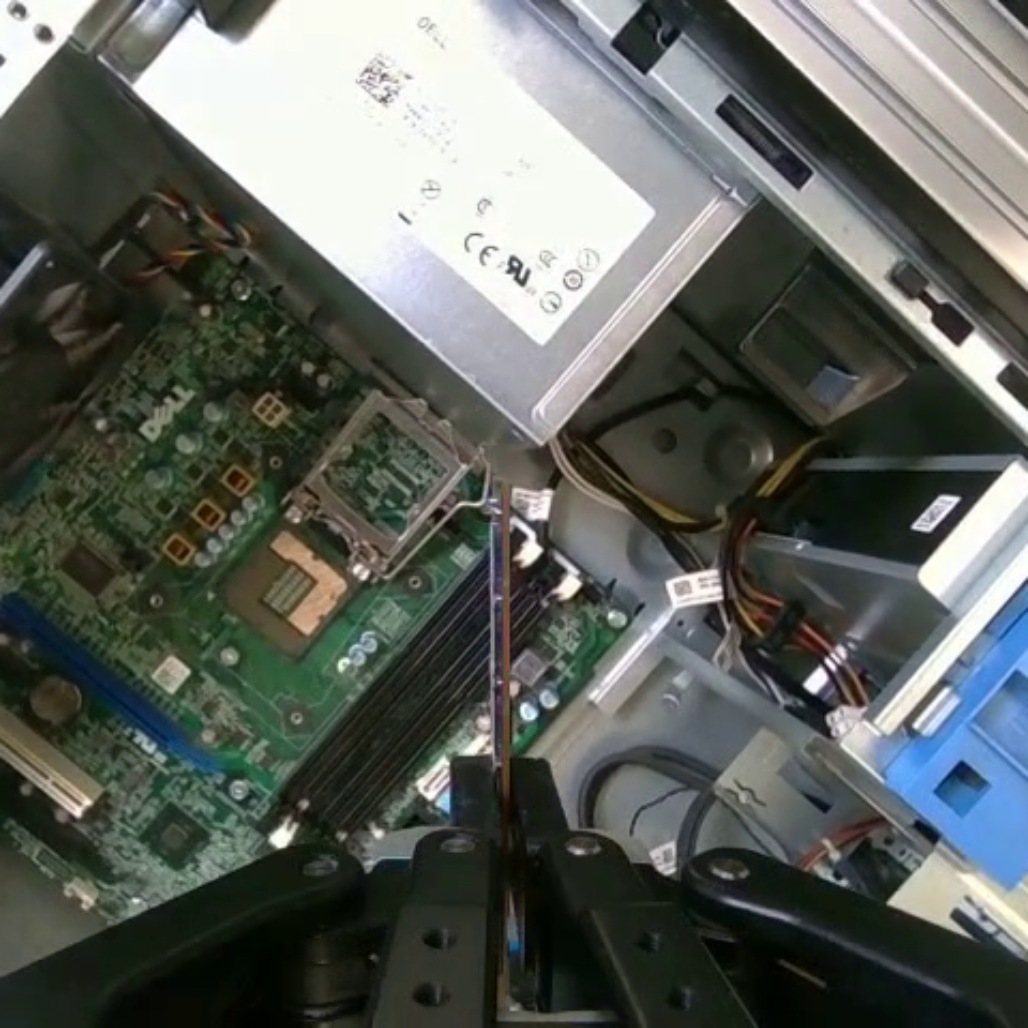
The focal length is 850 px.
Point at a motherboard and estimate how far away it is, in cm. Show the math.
Location: (206, 652)
Edges: (35, 863), (388, 395)
Apparent size = √((388 - 35)² + (863 - 395)²) = 586 px
Actual size ≈ 24.5 cm
Distance from the camera = focal length × actual size / apparent size = 850 × 24.5 / 586 = 35.5 cm
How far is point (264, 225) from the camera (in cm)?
23.3
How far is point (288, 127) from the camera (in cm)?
19.8
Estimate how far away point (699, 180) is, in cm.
20.3
